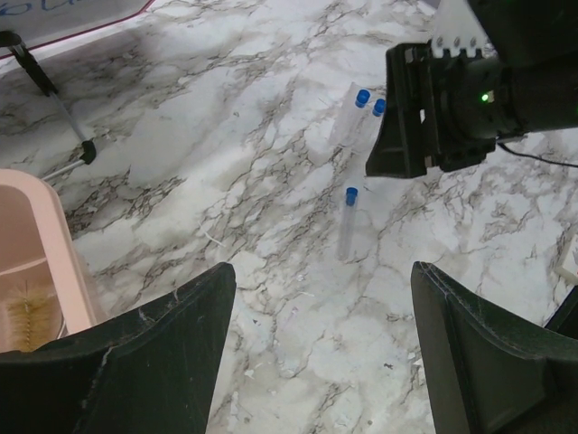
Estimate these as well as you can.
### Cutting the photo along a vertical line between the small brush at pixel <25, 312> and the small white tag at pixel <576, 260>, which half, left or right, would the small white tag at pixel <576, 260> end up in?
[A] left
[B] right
[B] right

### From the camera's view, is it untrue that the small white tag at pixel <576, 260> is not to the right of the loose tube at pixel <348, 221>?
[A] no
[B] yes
[B] yes

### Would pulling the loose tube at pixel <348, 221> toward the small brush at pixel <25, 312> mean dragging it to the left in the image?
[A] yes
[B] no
[A] yes

